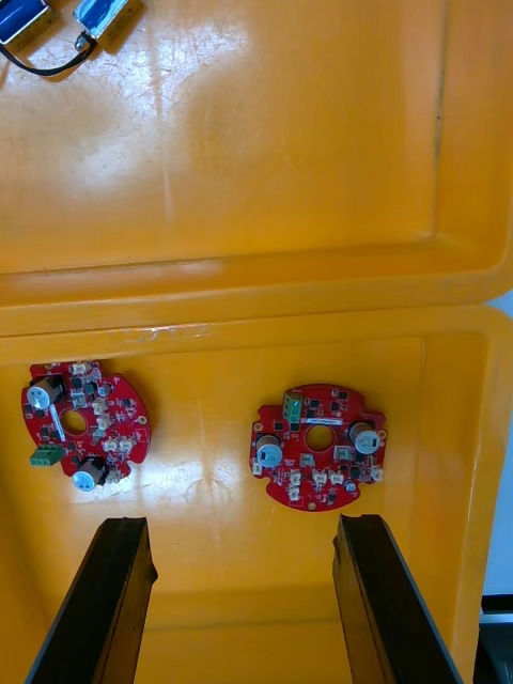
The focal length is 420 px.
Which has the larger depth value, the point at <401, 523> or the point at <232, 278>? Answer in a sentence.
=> The point at <401, 523> is the more distant one.
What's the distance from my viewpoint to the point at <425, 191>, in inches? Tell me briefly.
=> Around 9.4 inches.
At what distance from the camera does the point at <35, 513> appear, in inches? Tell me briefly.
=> 12.4 inches or so.
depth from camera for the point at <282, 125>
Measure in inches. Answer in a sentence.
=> I'd say 9.0 inches.
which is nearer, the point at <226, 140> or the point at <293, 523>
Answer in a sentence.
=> The point at <226, 140> is closest.
